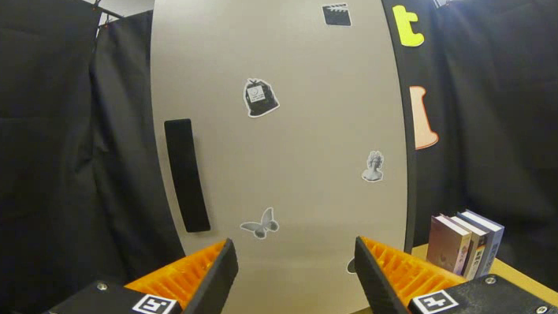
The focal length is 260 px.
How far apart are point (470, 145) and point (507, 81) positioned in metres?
0.381

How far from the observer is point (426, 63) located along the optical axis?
3.229 feet

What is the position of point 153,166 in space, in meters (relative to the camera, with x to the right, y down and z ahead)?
(-0.481, 0.049, 0.909)

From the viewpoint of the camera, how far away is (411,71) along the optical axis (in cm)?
97.9

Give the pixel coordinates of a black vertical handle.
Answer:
[187, 175]

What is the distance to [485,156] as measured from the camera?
34.65 inches

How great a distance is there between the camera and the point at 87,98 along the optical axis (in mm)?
858

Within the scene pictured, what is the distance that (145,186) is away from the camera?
90.3 cm

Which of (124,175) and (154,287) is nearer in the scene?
(154,287)

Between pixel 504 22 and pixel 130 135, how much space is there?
5.456ft

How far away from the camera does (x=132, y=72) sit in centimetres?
92.7

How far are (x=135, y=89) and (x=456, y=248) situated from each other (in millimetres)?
1249

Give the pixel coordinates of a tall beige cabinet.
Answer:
[277,139]

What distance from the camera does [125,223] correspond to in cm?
88.4

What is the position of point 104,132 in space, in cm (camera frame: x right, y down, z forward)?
(-72.2, -9.5, 88.6)

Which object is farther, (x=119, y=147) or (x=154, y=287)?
(x=119, y=147)

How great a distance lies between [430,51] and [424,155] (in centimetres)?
58.3

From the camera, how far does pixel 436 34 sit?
987 mm

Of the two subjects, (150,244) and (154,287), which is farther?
(150,244)
